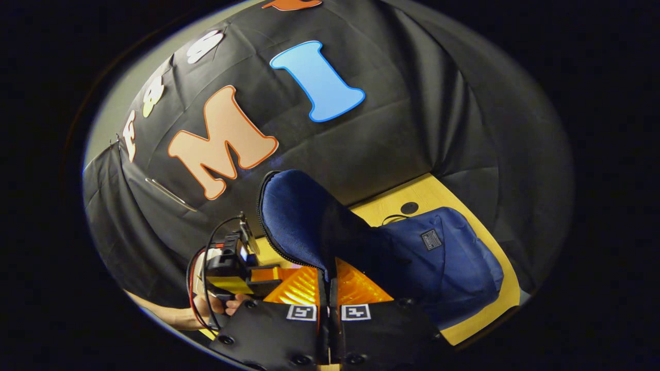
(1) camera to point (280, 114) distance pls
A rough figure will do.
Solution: 0.38 m
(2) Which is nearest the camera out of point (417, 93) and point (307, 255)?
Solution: point (307, 255)
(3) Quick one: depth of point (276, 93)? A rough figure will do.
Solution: 0.34 m
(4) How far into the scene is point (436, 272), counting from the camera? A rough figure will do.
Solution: 0.22 m
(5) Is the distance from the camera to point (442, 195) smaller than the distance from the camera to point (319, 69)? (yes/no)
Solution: no
